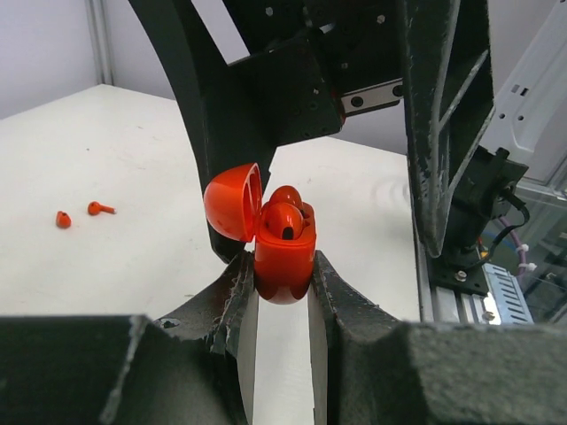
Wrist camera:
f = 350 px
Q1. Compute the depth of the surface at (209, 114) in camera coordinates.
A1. It's 14.2 cm away.

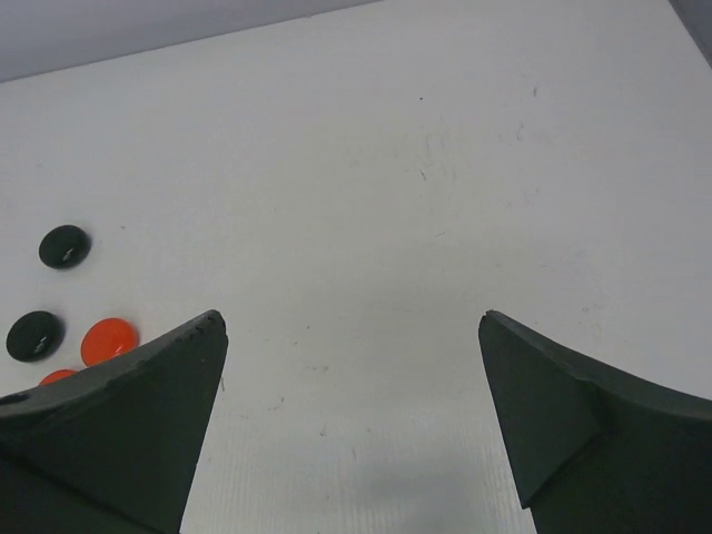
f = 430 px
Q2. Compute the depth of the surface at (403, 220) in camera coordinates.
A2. It's 40.3 cm away.

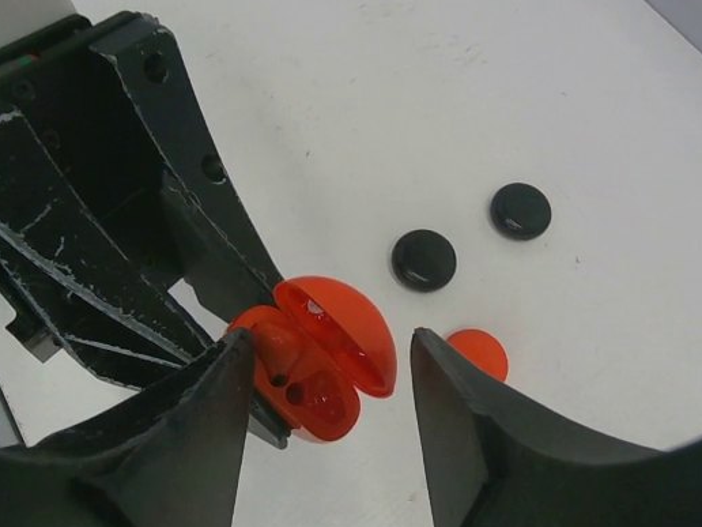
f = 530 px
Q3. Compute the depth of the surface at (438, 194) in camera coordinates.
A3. It's 44.1 cm away.

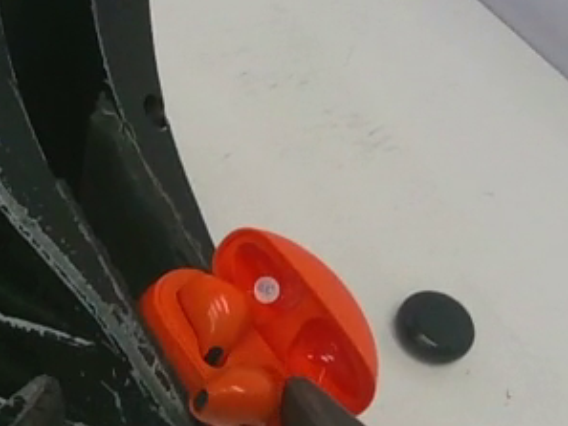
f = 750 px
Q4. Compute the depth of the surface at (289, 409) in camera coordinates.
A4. It's 13.4 cm away.

